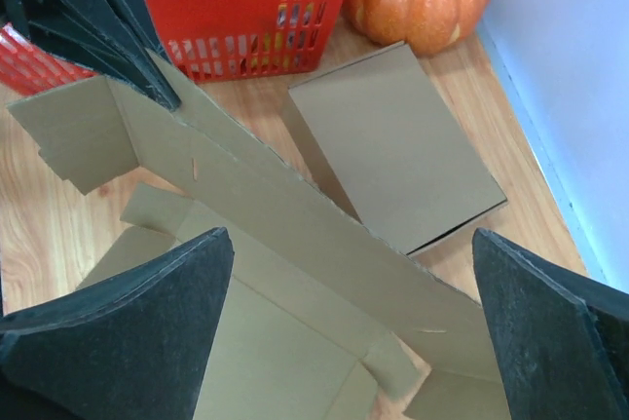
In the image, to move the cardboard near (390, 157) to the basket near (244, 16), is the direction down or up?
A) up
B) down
A
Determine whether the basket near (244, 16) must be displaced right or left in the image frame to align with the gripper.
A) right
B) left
A
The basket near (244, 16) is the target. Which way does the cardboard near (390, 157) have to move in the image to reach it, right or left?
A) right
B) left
B
